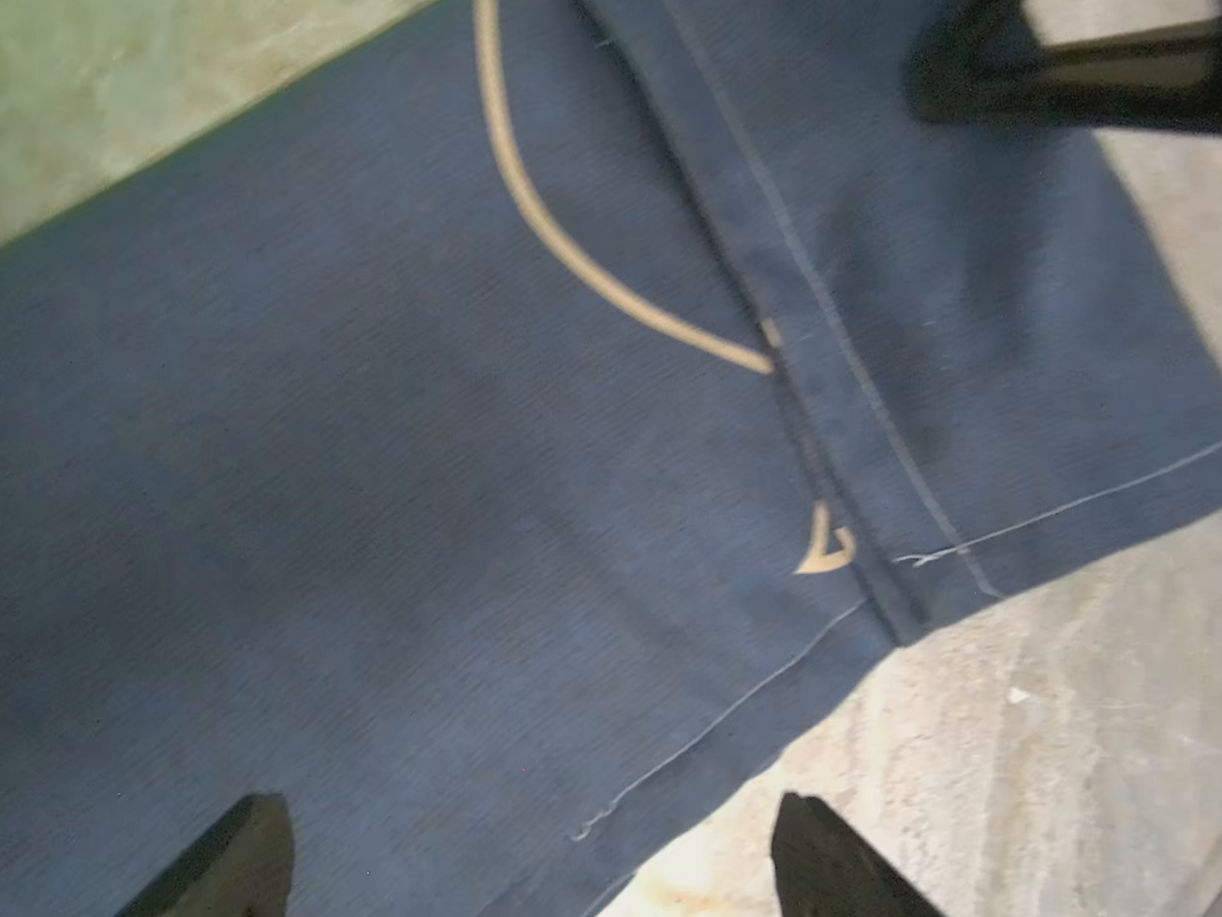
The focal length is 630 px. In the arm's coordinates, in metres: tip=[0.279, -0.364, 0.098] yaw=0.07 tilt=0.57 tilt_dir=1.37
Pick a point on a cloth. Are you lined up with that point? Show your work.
Cloth: pixel (425, 474)
Spot straight below the gripper: (497, 664)
Gap right in the image: about -0.021 m
Gap up in the image: about 0.049 m
Image right, in the arm's axes = (cos(yaw), sin(yaw)) = (cos(0.07), sin(0.07)) = (0.998, 0.070)
Image up, in the arm's axes = (-sin(yaw), cos(yaw)) = (-0.070, 0.998)
Move = gap right * image right + gap up * image up = -0.021 * (0.998, 0.070) + 0.049 * (-0.070, 0.998) = (-0.024, 0.047) m
New position = tip + move = (0.279, -0.364) + (-0.024, 0.047) = (0.255, -0.317) m
Distance to move = sqrt((-0.024)^2 + 0.047^2) = 0.053 m
Lined up (within 0.02 m)? 0.053 >= 0.02, so no
